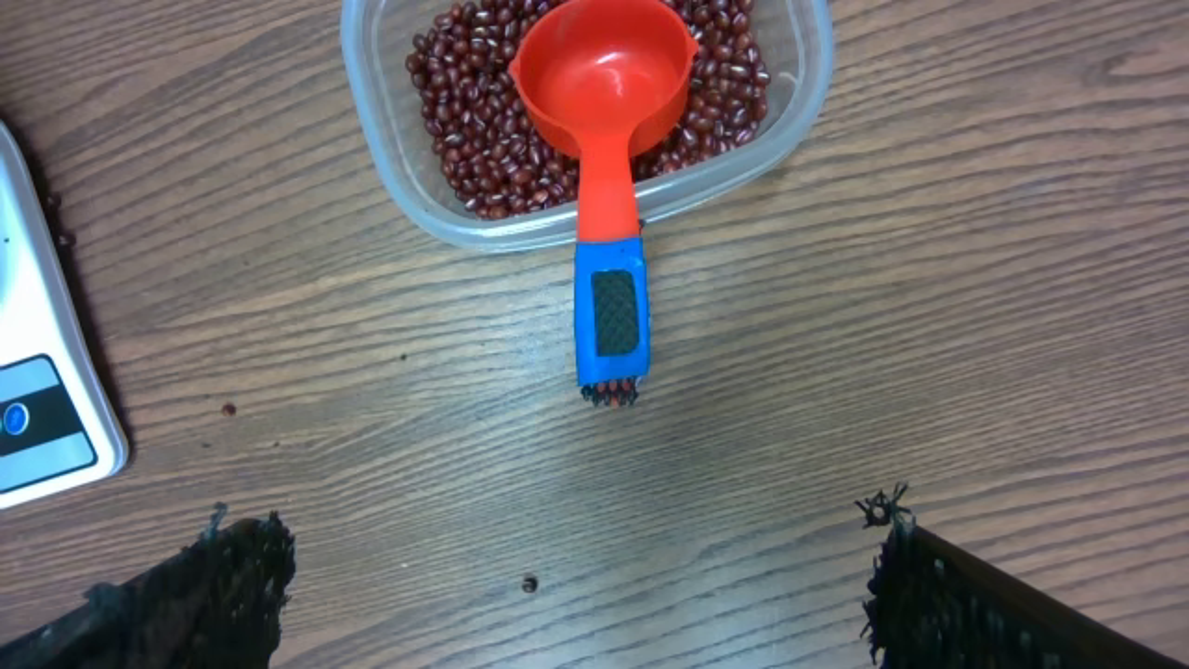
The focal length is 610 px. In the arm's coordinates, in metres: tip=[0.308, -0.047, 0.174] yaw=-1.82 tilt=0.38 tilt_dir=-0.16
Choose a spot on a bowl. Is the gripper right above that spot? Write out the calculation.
Bowl: at (411, 170)
Where the gripper would land: (606, 388)
Error right in the picture ≈ -0.067 m
Error up in the picture ≈ 0.086 m
Picture right, in the arm's axes = (cos(yaw), sin(yaw)) = (cos(-1.82), sin(-1.82)) = (-0.247, -0.969)
Picture up, in the arm's axes = (-sin(yaw), cos(yaw)) = (0.969, -0.247)
Move = error right · picture right + error up · picture up = -0.067 · (-0.247, -0.969) + 0.086 · (0.969, -0.247) = (0.100, 0.044) m
New position = tip + move = (0.308, -0.047) + (0.100, 0.044) = (0.408, -0.003) m
Length of the move = √(0.100² + 0.044²) = 0.109 m
Lined up (within 0.02 m)? 0.109 ≥ 0.02, so no
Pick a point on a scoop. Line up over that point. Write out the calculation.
Scoop: at (604, 56)
Where the gripper would land: (606, 388)
Error right in the picture ≈ 0.000 m
Error up in the picture ≈ 0.137 m
Picture right, in the arm's axes = (cos(yaw), sin(yaw)) = (cos(-1.82), sin(-1.82)) = (-0.247, -0.969)
Picture up, in the arm's axes = (-sin(yaw), cos(yaw)) = (0.969, -0.247)
Move = error right · picture right + error up · picture up = 0.000 · (-0.247, -0.969) + 0.137 · (0.969, -0.247) = (0.133, -0.034) m
New position = tip + move = (0.308, -0.047) + (0.133, -0.034) = (0.441, -0.081) m
Length of the move = √(0.133² + (-0.034)²) = 0.137 m
Lined up already (within 0.02 m)? 0.137 ≥ 0.02, so no
